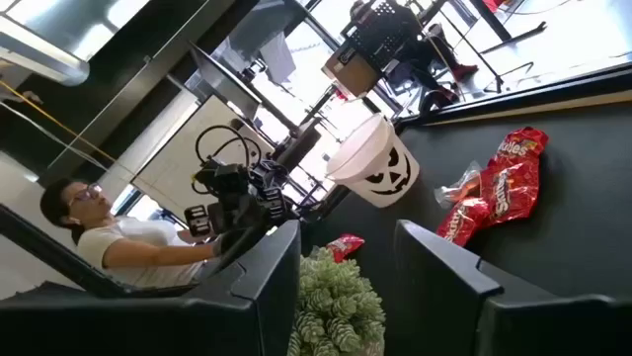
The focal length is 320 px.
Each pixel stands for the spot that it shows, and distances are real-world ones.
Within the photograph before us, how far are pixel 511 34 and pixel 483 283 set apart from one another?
144.46 inches

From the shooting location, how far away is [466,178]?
41.0 cm

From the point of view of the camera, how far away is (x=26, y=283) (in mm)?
2612

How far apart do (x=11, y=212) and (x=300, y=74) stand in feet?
10.231

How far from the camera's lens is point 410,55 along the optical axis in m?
2.486

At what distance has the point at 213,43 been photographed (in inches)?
135.70

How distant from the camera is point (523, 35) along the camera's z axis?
2.793 metres

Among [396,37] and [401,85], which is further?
[401,85]

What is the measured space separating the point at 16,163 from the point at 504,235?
4.298 m

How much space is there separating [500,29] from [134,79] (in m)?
3.659

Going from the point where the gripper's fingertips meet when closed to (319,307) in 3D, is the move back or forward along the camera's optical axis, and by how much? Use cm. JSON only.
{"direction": "forward", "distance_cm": 18.2}

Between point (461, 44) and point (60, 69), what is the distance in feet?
10.737

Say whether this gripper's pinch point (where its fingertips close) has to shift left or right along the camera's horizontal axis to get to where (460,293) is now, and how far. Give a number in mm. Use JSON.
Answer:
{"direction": "right", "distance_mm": 18}

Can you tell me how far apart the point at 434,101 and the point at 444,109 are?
51 mm

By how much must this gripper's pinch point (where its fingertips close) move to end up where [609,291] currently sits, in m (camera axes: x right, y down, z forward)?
(0.185, 0.058, 0.107)

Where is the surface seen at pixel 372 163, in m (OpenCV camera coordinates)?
(0.083, -0.024, 0.517)

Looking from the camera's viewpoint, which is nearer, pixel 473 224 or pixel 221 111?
pixel 473 224

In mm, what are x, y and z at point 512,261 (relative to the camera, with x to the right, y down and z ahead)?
(174, 76, 291)

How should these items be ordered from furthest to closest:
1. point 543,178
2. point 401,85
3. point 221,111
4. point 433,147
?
point 221,111
point 401,85
point 433,147
point 543,178

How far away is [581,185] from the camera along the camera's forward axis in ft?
0.953

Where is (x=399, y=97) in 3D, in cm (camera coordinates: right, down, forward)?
(73.7, -76.5, 302.6)

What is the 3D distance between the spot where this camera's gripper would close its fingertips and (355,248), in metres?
0.445

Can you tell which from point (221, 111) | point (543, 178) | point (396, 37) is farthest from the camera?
point (221, 111)

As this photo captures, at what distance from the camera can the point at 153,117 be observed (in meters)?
3.400

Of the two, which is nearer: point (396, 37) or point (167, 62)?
point (396, 37)

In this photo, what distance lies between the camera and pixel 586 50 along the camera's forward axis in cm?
194.8

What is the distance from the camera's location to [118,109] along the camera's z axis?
3321mm
